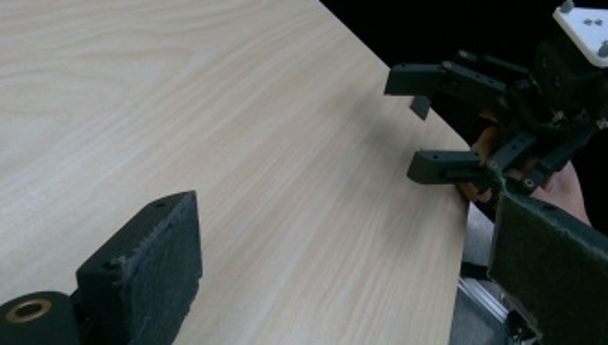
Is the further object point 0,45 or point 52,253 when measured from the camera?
point 0,45

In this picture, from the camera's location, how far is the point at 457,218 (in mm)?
328

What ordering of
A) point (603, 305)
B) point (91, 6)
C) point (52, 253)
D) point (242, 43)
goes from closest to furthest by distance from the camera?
point (603, 305)
point (52, 253)
point (91, 6)
point (242, 43)

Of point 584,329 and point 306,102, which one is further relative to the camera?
point 306,102

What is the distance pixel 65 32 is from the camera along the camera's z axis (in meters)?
0.208

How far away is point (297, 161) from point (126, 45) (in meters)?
0.118

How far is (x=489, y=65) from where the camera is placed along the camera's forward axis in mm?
300

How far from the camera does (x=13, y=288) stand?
5.12 inches

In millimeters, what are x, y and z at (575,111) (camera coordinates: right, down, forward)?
(173, -39, 251)

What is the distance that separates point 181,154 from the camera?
8.01 inches

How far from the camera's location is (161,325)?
0.075 meters

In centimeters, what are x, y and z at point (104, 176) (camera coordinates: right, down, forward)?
(-8.6, 0.2, 17.2)

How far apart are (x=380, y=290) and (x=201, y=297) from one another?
108mm

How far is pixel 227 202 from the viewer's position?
0.202 metres

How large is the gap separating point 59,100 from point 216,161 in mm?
76

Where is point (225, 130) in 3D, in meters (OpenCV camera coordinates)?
(-0.045, -0.024, 0.232)

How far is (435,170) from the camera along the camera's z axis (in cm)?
23.9

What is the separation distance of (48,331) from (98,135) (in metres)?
0.145

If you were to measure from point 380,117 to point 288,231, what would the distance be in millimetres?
179

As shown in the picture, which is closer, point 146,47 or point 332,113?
point 146,47

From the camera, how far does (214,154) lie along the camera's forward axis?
0.216 m

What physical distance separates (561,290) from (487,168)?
17.8 centimetres

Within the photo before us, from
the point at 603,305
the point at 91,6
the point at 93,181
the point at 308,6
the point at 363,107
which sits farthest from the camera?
the point at 308,6
